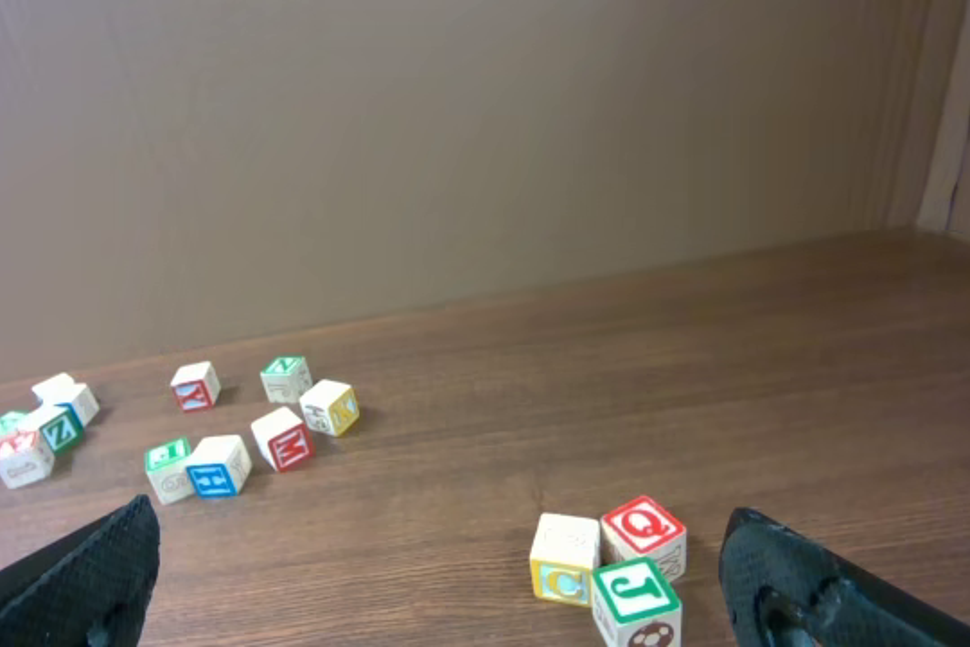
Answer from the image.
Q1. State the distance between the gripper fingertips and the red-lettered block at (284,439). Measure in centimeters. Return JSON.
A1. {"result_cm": 34.0}

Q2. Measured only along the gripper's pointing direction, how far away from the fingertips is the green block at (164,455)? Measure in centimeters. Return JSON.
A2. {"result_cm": 25.9}

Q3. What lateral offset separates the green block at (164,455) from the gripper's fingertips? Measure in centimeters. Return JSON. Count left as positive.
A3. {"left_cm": 19.6}

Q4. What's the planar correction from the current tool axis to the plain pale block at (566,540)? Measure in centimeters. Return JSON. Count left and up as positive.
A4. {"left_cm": -6.1, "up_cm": -14.5}

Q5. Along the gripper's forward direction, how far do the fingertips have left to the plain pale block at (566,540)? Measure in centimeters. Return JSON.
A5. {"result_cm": 14.4}

